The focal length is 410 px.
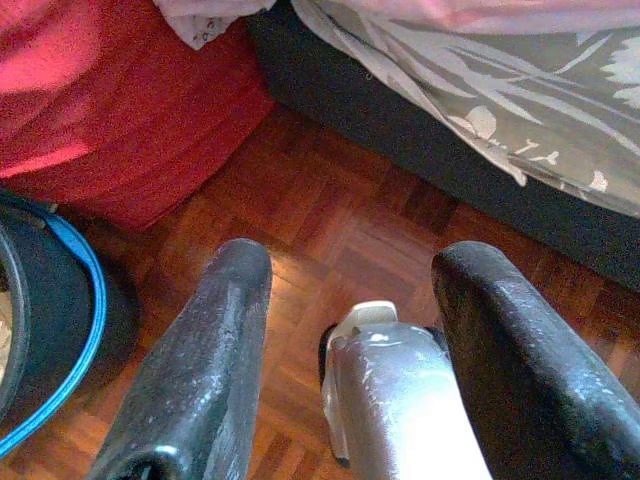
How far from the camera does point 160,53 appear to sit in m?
0.398

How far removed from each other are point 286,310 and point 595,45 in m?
0.489

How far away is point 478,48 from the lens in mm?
295

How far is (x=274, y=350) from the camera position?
613 mm

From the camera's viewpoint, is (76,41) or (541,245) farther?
(541,245)

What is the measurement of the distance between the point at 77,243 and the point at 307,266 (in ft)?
1.020

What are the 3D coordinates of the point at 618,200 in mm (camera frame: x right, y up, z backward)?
(277, 35, -368)

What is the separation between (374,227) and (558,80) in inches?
14.39

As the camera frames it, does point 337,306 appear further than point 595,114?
Yes

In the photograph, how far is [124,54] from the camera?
36.4 centimetres

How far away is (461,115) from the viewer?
38.6cm

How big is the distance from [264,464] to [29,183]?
0.477 m

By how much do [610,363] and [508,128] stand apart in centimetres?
44.6

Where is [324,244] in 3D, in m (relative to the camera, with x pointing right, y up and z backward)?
(0.010, -0.009, -0.633)

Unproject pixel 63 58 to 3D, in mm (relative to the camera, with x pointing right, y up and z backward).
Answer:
(-198, 141, -316)

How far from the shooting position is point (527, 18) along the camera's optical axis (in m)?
0.237

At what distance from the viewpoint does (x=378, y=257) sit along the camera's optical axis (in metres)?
0.627

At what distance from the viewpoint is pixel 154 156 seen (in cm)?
47.9

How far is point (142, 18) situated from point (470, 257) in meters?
0.388

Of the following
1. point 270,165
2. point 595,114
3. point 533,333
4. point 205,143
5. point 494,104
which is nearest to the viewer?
point 533,333

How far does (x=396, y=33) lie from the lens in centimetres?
32.2

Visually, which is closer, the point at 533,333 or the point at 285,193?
the point at 533,333

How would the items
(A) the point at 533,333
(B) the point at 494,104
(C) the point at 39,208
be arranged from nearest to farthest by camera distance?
(A) the point at 533,333, (B) the point at 494,104, (C) the point at 39,208
